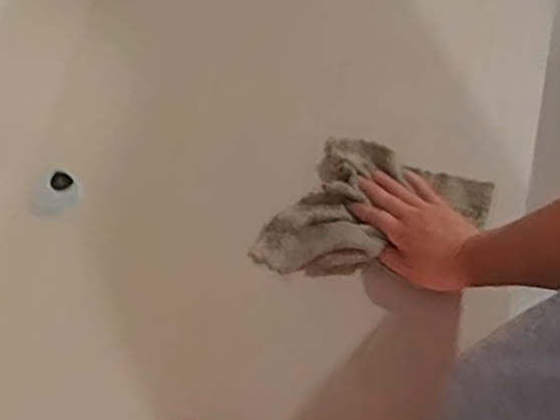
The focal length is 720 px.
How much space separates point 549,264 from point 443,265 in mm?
130

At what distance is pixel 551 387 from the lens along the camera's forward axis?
0.932 feet

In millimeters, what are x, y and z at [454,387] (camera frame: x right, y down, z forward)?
(81, 82, 330)

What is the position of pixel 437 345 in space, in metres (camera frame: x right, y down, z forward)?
(0.158, 0.136, 0.712)

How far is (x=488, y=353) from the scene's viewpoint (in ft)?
1.064

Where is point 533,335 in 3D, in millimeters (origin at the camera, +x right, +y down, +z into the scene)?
(111, 55, 309)

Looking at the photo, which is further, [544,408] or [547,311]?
[547,311]

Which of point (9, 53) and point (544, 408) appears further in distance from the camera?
point (9, 53)

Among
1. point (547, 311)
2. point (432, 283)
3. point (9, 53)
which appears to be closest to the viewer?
point (547, 311)

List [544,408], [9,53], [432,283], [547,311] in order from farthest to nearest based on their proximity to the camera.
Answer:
[9,53]
[432,283]
[547,311]
[544,408]

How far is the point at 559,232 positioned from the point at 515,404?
0.927 feet

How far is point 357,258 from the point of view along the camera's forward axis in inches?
27.57

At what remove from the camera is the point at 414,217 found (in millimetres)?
704

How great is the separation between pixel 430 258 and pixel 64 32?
1.721 ft

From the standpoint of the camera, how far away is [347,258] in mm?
703

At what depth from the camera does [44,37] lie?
0.866 metres

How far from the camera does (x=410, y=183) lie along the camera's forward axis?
29.00 inches

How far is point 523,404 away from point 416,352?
423 mm

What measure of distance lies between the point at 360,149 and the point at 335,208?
7.5 cm

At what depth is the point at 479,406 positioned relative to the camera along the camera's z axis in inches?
12.25

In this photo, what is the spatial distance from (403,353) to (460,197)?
17.2cm

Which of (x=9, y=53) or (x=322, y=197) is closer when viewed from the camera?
(x=322, y=197)

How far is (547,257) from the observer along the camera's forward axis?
0.561m
